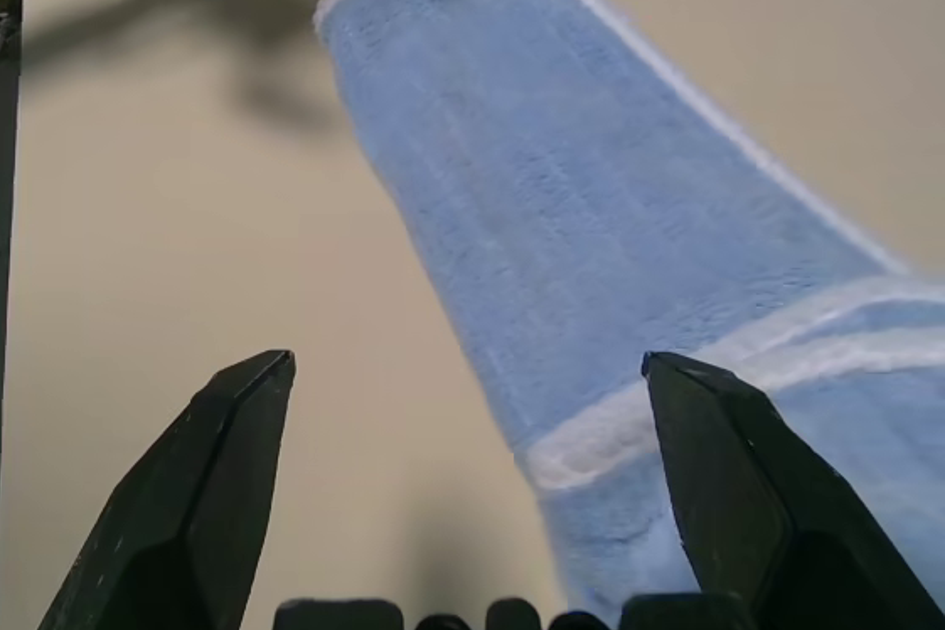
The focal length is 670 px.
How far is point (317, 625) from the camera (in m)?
0.06
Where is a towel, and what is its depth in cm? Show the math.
Pixel: (598, 221)
Edges: (476, 370), (829, 208)
Size in the image = √((829 − 476)² + (370 − 208)²) = 388 px
Actual size ≈ 10.4 cm
Distance from the camera = focal length × actual size ÷ size in the image = 670 × 10.4 ÷ 388 = 18.0 cm
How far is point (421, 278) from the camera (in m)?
0.19
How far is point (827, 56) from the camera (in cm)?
20.8
